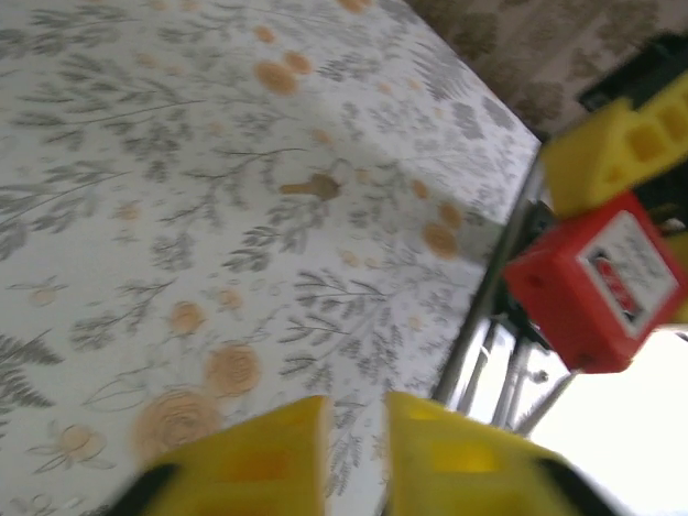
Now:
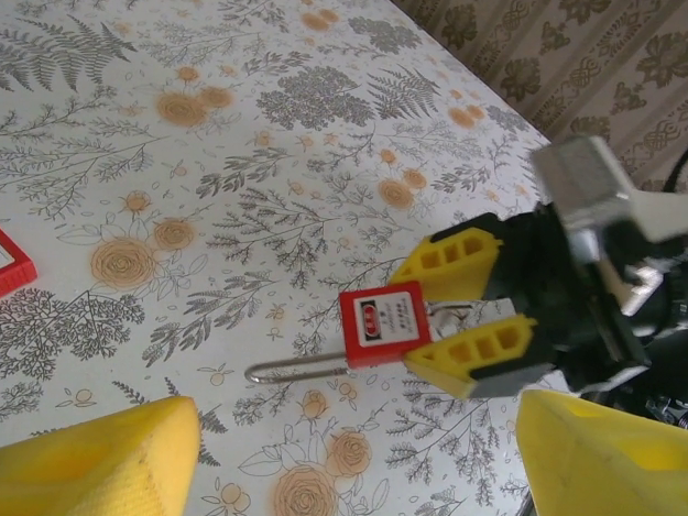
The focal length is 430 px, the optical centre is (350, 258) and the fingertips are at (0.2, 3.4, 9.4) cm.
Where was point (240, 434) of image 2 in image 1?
[83, 362]
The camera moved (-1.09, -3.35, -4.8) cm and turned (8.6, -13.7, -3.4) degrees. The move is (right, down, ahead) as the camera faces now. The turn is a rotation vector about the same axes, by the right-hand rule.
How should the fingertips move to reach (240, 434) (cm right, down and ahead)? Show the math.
In image 1: (83, 362)
Lens distortion: small
Corrected for the turn = (83, 362) rotated by (-8.6, 13.7, 3.4) degrees = (194, 405)
Disparity in x = 194 − 240 = -46 px
Pixels from centre = 194 − 350 = -156 px
Depth = (focal length × move right − pixels from centre × move ahead) / disparity = (430 × (-1.09) − (-156) × (-4.8)) / (-46) = (-468.7 − 748.8) / (-46) = -1217.5 / (-46) = 26.5 cm
Right of the camera = (x − centre x) × depth / focal length = (240 − 350) × 26.5 / 430 = -6.8 cm
Down from the camera = (y − centre y) × depth / focal length = (434 − 258) × 26.5 / 430 = 10.8 cm
Offset = (right, down, depth) − fingertips = (-6.8, 10.8, 26.5) − (0.2, 3.4, 9.4) = (-7.0, 7.4, 17.1) cm
Between the fingers? no
